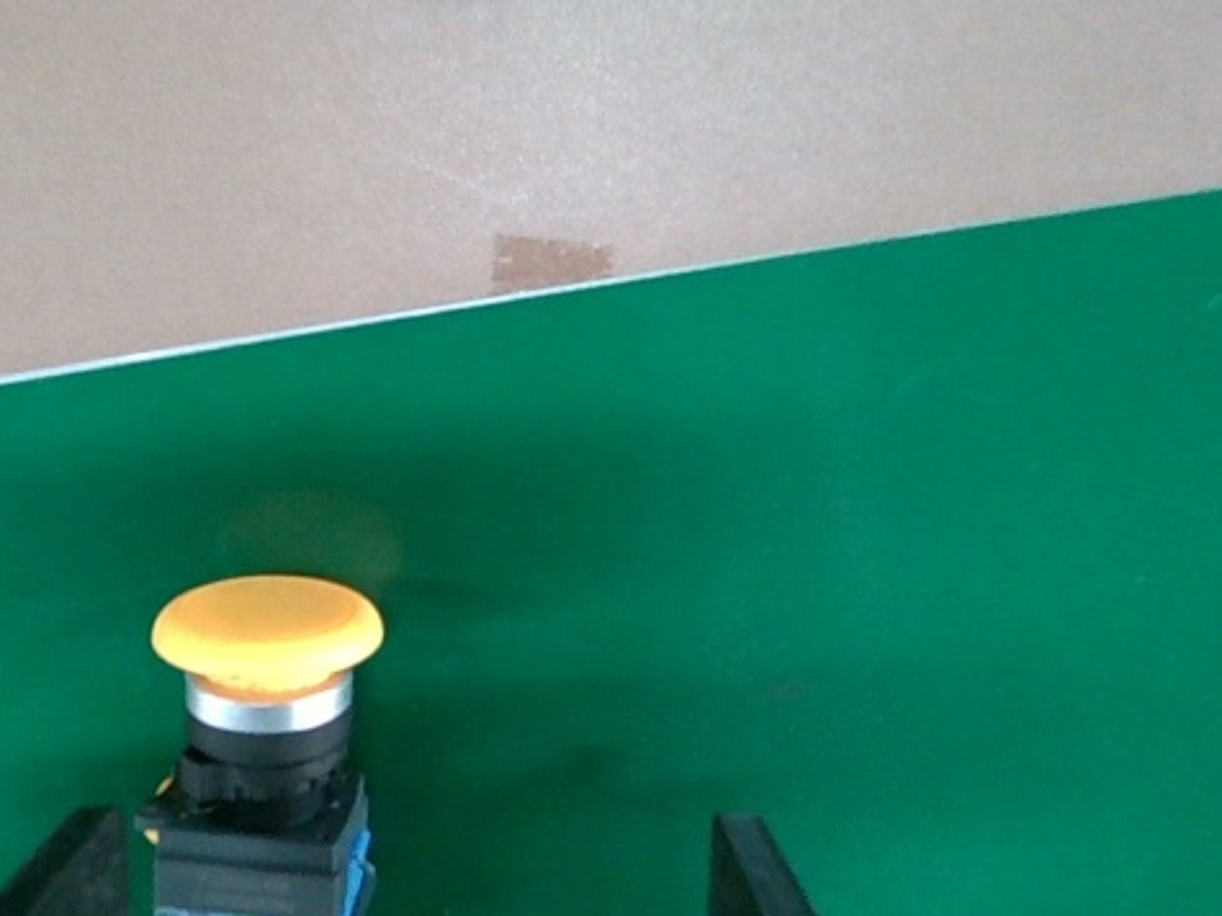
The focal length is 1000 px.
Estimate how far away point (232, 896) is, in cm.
15.9
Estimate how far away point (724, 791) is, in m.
0.193
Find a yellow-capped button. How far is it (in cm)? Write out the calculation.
Location: (261, 639)
Edge pixels: (153, 639), (382, 639)
Size in pixels = 382 − 153 = 229 px
Actual size ≈ 3.8 cm
Distance = focal length × actual size ÷ size in pixels = 1000 × 3.8 ÷ 229 = 16.6 cm
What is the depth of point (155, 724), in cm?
19.3
